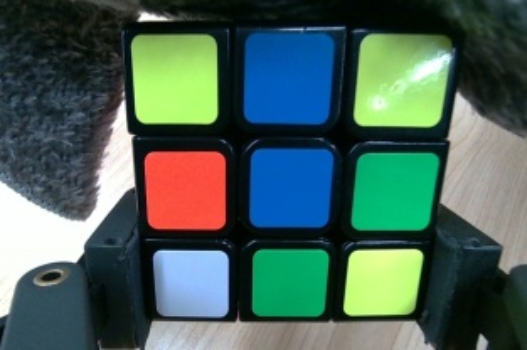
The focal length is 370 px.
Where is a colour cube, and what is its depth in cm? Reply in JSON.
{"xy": [288, 116], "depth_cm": 6.9}
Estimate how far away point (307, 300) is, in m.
0.081
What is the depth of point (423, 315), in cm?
8.2
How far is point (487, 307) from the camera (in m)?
0.072
